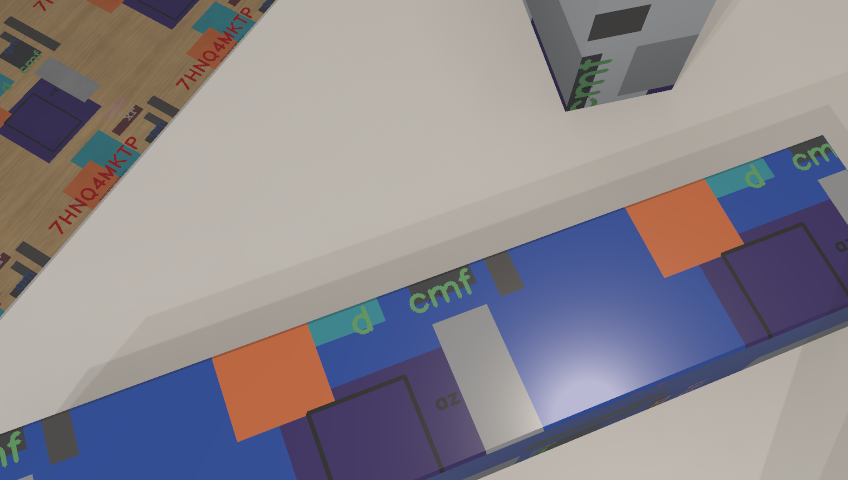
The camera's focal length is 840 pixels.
- Depth check: which is nearer the camera, point <530, 231> or point <335, 466>?
- Point <335, 466>
- Which is nearer in depth, point <300, 391> or point <439, 133>?
- Point <300, 391>
- what is distance of point <435, 270> to the camera
Roughly is fine.
- 24 centimeters
- Calculate the distance from point <335, 466> to point <12, 420>. Roughly is fine.
- 10 centimeters
- From the camera, how far is point <12, 420>? Roughly is fine.
- 22 centimeters
- From where this photo was taken, how far away is point <569, 250>? Roughly is fine.
- 20 centimeters
- Distance of point <300, 391> relative to point <530, 231>? Roughly is fine.
- 9 centimeters
